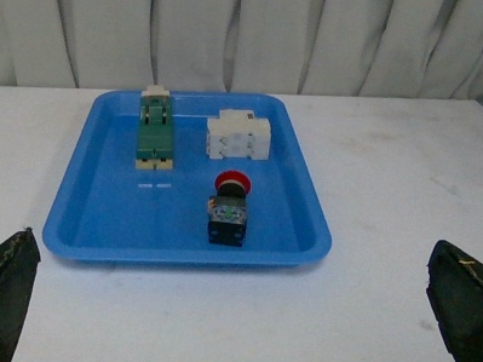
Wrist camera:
(1) How far to go forward till I'm level with the tray near (x=104, y=224)? Round it.
Solution: about 31 cm
(2) What distance is the button near (x=230, y=211) from the robot's fingertips? Round it.
Solution: about 37 cm
(3) What's the lateral misalignment of the tray near (x=104, y=224) relative to the jaws? Round it.
Solution: 9 cm left
